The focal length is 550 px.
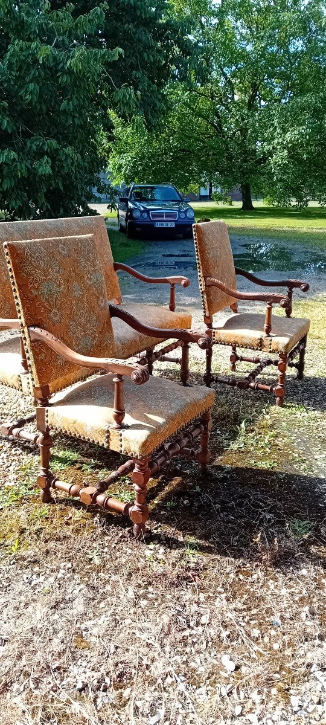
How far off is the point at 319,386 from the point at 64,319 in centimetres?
261

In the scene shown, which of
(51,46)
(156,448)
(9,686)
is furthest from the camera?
(51,46)

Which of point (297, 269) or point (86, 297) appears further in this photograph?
point (297, 269)

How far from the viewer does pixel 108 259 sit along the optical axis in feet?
14.4

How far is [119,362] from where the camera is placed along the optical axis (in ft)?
7.73

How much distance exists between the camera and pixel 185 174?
23.8 meters

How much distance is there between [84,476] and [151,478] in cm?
39

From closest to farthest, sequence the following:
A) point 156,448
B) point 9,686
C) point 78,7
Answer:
point 9,686 → point 156,448 → point 78,7

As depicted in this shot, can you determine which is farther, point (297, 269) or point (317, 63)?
point (317, 63)

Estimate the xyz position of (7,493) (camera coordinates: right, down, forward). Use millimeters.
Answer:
(-835, 702, 2959)

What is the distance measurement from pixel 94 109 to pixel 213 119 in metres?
15.2

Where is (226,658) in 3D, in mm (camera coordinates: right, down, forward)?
(226, 1050, 1952)

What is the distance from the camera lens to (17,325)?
2.93 m

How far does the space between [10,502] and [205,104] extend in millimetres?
24228

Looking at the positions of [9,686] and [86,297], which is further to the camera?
[86,297]

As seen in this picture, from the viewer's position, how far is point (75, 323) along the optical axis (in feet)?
8.98

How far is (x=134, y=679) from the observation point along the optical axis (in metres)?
1.86

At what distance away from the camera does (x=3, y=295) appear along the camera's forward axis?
3.40 metres

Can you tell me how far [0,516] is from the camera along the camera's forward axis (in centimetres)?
277

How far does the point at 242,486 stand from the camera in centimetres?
304

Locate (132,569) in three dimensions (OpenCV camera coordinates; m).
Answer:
(-0.13, 0.90, 2.39)

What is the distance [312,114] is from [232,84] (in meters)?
4.83

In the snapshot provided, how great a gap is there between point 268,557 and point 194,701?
2.70 ft
